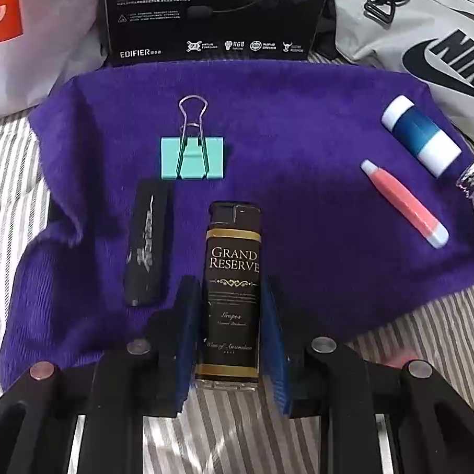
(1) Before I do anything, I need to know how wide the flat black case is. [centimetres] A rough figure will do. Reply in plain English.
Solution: The real-world width of the flat black case is close to 2 centimetres.
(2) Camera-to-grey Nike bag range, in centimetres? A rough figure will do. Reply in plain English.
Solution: Along the camera's viewing axis, the grey Nike bag is 23 centimetres out.
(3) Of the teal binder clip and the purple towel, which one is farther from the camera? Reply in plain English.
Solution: Between the purple towel and the teal binder clip, the greater distance from the camera belongs to the purple towel.
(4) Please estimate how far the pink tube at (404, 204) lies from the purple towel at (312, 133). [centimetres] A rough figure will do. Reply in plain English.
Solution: A string stretched from the pink tube to the purple towel would measure 9 centimetres.
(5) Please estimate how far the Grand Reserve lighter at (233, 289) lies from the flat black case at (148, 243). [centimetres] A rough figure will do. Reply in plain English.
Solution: Measured in 3D, the distance from the Grand Reserve lighter to the flat black case is 7 centimetres.
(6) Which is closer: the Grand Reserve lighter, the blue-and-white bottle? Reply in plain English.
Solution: Comparing the Grand Reserve lighter and the blue-and-white bottle, the smaller distance from the camera belongs to the Grand Reserve lighter.
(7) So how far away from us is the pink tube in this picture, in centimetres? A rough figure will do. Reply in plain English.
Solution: In this image, the depth of the pink tube is roughly 21 centimetres.
